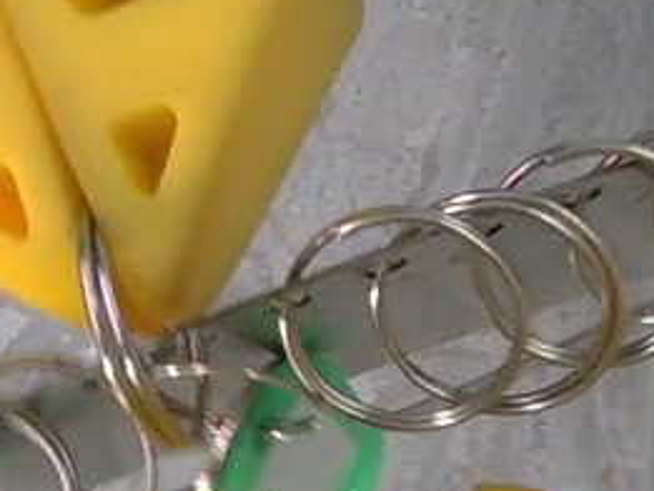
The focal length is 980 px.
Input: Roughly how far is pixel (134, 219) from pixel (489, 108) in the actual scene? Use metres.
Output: Approx. 0.209 m
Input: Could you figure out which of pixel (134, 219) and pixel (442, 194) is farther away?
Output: Pixel (442, 194)
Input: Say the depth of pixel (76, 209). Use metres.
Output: Approx. 0.073 m
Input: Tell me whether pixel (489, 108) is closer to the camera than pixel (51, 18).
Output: No
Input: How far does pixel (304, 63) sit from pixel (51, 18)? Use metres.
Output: Approx. 0.020 m
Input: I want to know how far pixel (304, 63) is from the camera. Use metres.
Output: Approx. 0.079 m
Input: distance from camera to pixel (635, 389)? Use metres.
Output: Approx. 0.241 m
